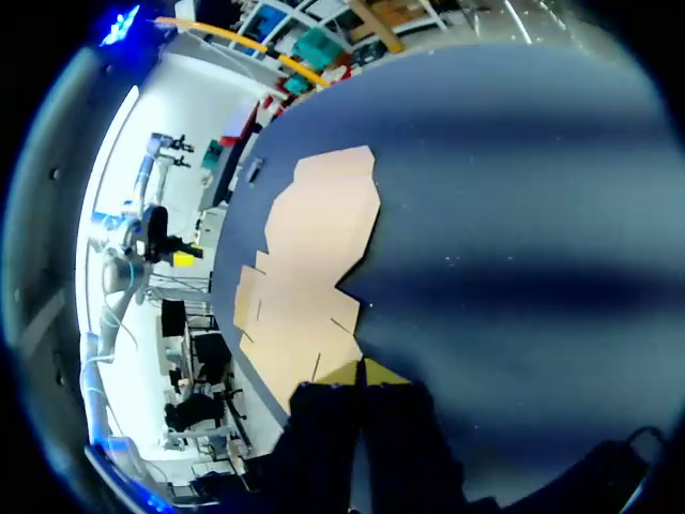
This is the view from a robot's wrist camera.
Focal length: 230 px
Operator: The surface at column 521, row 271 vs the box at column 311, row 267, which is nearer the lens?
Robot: surface at column 521, row 271
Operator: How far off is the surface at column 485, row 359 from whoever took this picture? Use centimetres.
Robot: 14.6
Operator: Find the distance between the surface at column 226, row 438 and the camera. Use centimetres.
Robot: 228.0
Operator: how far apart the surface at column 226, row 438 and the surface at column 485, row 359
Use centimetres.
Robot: 384.8
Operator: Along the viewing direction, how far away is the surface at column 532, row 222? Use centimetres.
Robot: 13.3
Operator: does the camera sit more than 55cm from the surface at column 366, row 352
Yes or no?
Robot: No.
